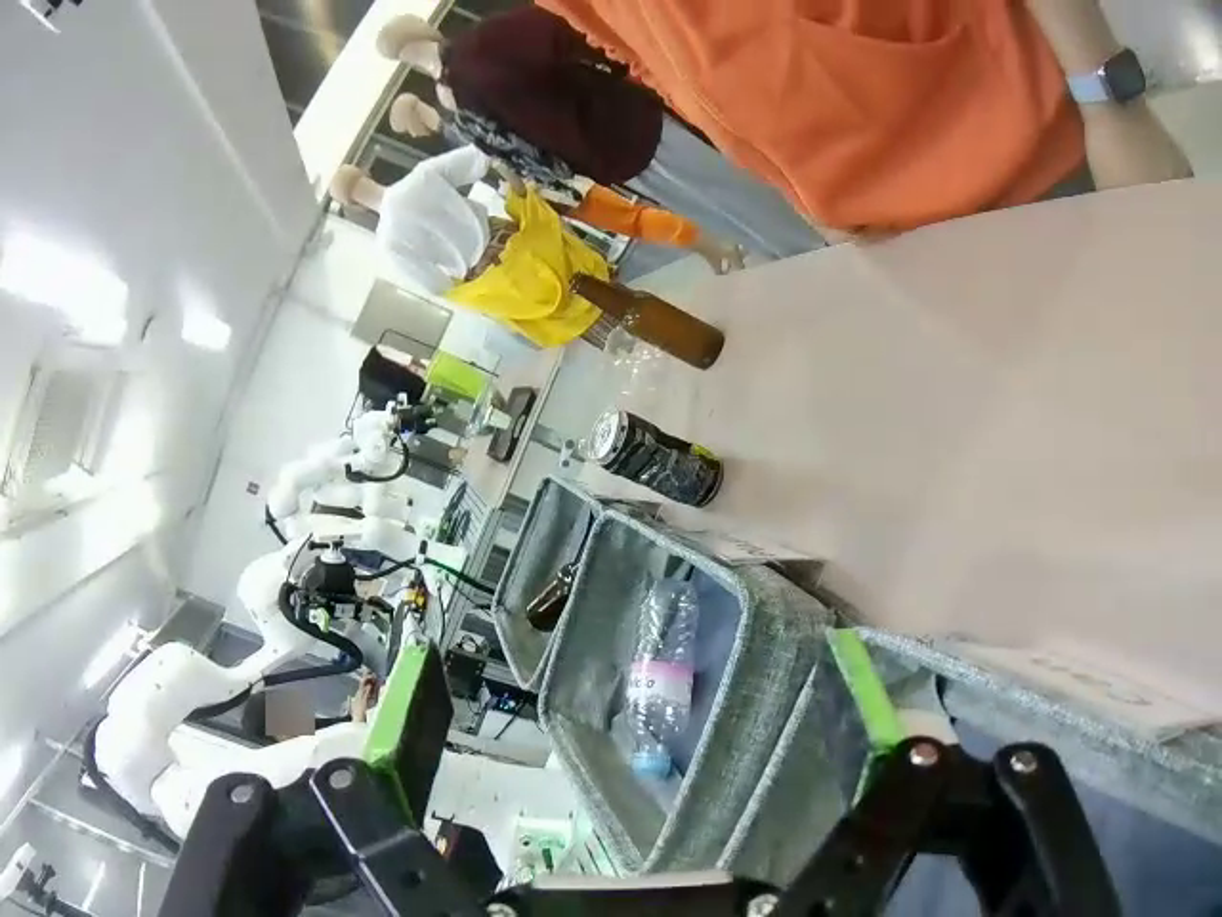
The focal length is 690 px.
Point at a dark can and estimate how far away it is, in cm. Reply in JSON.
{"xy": [631, 447], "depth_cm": 64.0}
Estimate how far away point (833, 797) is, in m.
0.359
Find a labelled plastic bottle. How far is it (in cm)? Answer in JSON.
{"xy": [663, 660], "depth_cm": 58.6}
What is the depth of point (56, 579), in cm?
250.6
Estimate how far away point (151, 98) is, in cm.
198.1
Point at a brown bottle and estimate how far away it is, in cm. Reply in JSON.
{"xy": [646, 316], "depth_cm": 77.9}
